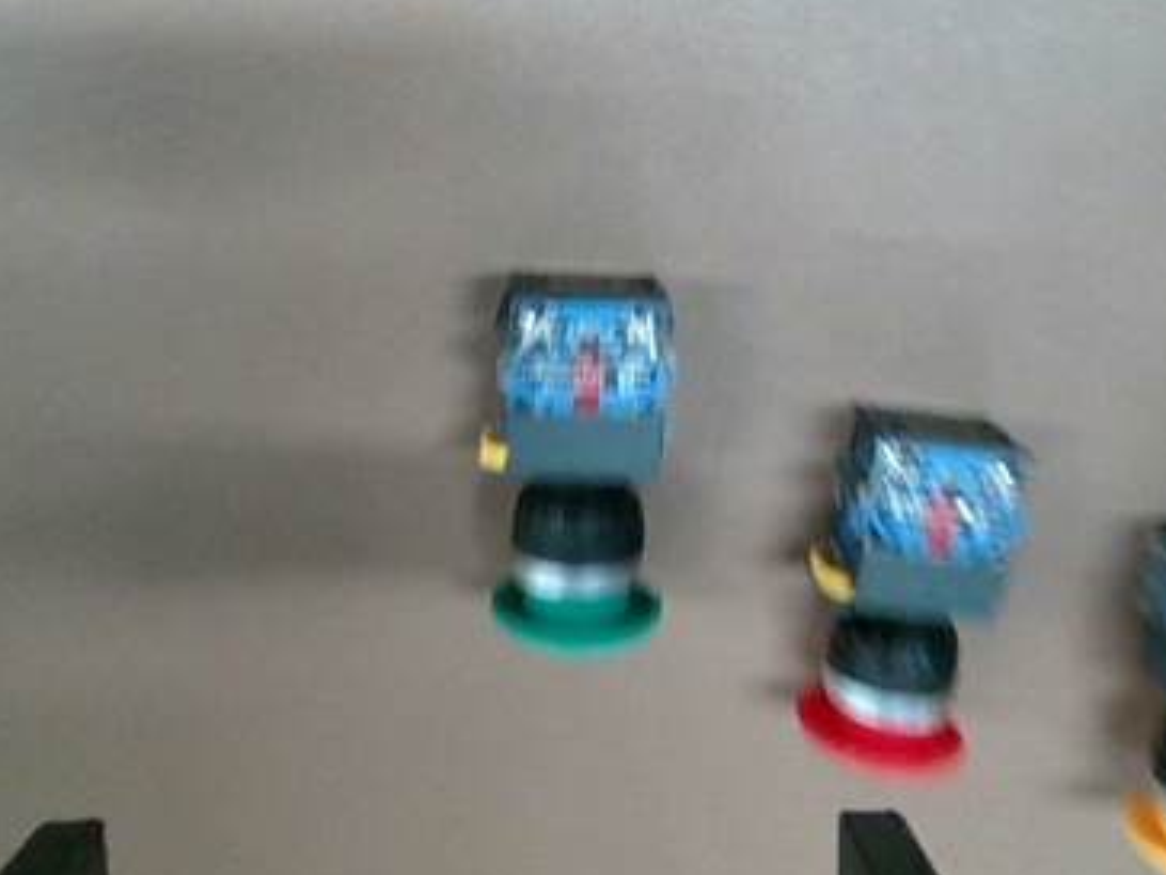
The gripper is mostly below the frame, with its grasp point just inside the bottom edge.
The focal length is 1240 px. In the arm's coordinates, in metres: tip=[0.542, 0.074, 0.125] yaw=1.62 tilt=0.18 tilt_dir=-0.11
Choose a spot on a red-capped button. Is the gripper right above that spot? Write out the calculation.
Red-capped button: pixel (908, 575)
Where the gripper would land: (512, 530)
Offset right in the image ≈ 0.083 m
Offset up in the image ≈ -0.011 m
Image right, in the arm's axes = (cos(yaw), sin(yaw)) = (cos(1.62), sin(1.62)) = (-0.049, 0.999)
Image up, in the arm's axes = (-sin(yaw), cos(yaw)) = (-0.999, -0.049)
Move = offset right × image right + offset up × image up = 0.083 × (-0.049, 0.999) + (-0.011) × (-0.999, -0.049) = (0.007, 0.083) m
Target = tip + move = (0.542, 0.074) + (0.007, 0.083) = (0.549, 0.157) m
Distance to move = √(0.007² + 0.083²) = 0.083 m
Lined up (within 0.02 m)? 0.083 ≥ 0.02, so no
